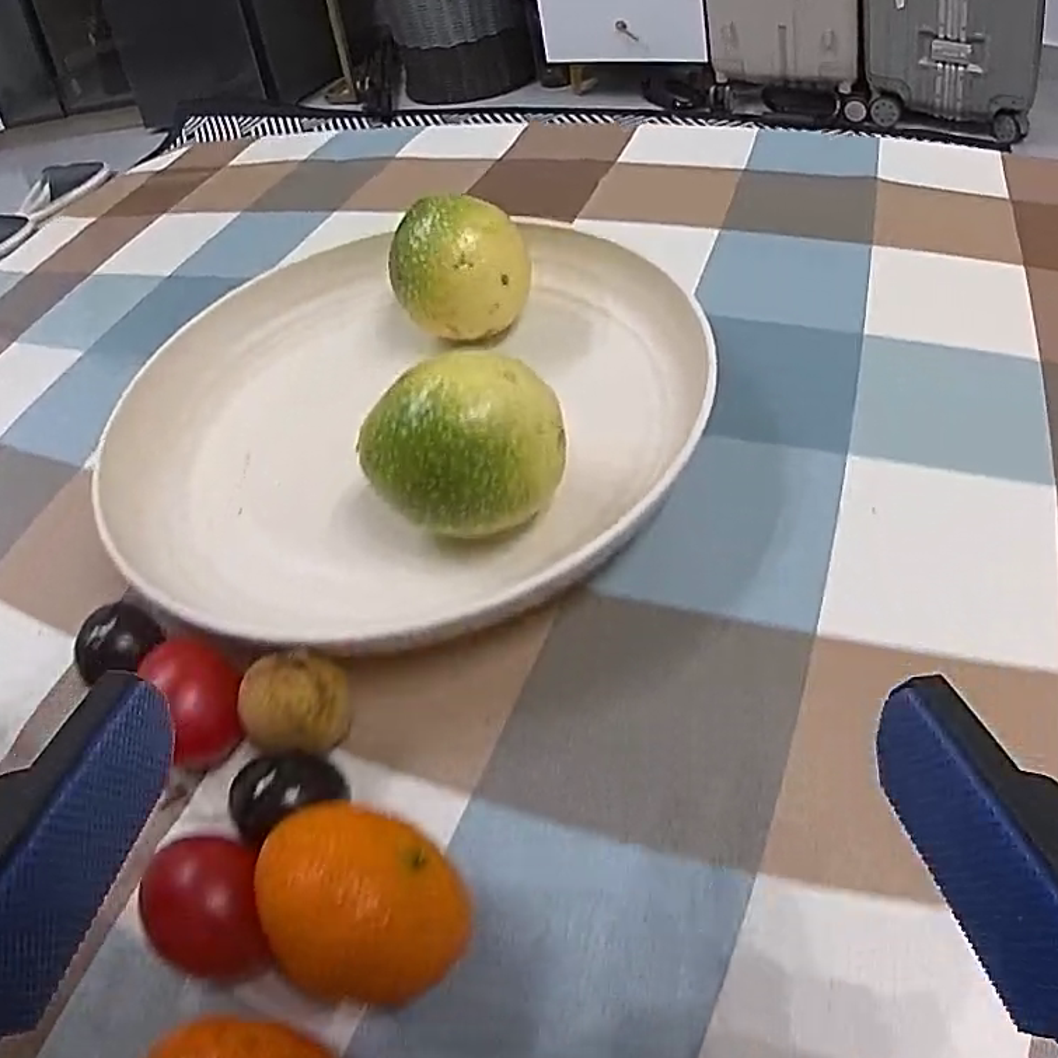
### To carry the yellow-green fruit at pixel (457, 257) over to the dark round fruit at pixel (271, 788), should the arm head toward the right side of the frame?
no

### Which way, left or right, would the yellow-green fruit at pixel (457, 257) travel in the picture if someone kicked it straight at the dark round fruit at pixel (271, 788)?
left

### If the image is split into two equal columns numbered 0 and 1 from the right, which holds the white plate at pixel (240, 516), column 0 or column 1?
column 1

